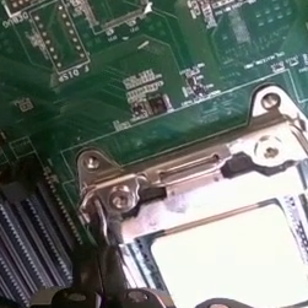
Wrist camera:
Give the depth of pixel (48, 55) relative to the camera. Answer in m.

0.139 meters.

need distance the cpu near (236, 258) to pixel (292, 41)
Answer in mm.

68 millimeters.

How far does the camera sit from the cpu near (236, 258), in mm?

162 millimeters.

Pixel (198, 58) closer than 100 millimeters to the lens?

Nope.

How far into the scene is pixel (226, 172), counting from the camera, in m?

0.150 meters.

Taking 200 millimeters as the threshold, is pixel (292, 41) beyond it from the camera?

Nope.

